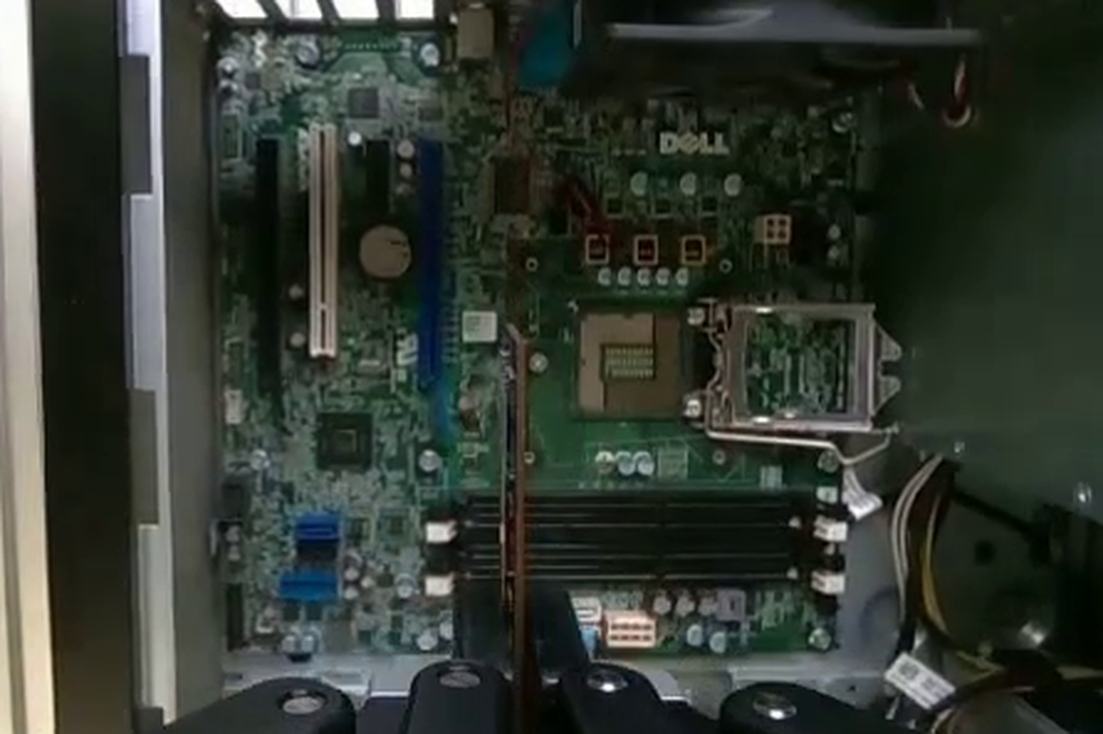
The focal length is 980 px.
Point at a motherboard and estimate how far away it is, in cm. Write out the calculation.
Pixel: (416, 208)
Edges: (224, 344), (867, 340)
Apparent size = √((867 - 224)² + (344 - 340)²) = 643 px
Real size ≈ 23.9 cm
Distance = focal length · real size / apparent size = 980 · 23.9 / 643 = 36.4 cm
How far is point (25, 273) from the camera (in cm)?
38.8
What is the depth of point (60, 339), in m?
0.220
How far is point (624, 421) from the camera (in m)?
0.378
